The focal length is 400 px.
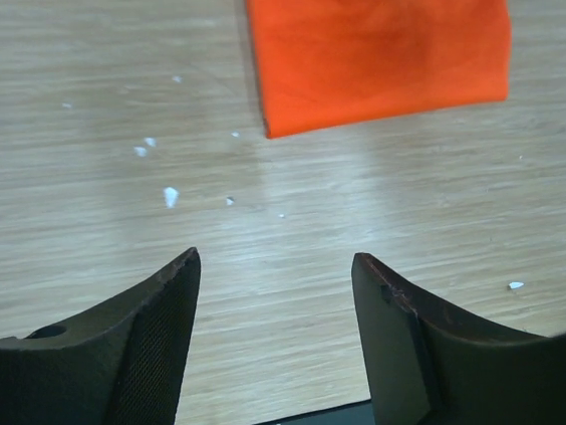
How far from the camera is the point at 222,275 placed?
33.5 centimetres

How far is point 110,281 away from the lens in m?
0.32

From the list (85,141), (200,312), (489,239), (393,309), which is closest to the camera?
(393,309)

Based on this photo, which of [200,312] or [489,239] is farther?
[489,239]

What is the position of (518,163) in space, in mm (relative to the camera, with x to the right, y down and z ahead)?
(223, -47, 367)

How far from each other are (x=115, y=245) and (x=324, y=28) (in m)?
0.23

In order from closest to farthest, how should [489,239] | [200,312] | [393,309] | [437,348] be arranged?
[437,348] < [393,309] < [200,312] < [489,239]

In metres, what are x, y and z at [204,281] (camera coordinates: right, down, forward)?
(-0.066, 0.058, 0.332)

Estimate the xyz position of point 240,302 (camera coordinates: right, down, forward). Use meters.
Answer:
(-0.037, 0.078, 0.342)

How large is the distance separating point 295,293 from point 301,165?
0.11 meters

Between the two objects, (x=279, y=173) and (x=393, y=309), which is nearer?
(x=393, y=309)

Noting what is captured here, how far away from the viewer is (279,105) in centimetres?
29.5

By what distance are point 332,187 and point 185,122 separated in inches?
5.19

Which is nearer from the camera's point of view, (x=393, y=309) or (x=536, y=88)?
(x=393, y=309)

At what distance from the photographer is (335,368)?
0.37 meters

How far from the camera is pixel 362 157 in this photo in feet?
1.11

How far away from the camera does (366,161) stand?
339 mm

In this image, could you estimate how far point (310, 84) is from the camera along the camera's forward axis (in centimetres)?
29.6

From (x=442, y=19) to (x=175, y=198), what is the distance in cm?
25.7

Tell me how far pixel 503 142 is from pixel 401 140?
103mm

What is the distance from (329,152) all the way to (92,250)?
20.7cm

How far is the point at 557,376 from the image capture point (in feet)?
0.15

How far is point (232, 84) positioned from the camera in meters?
0.31
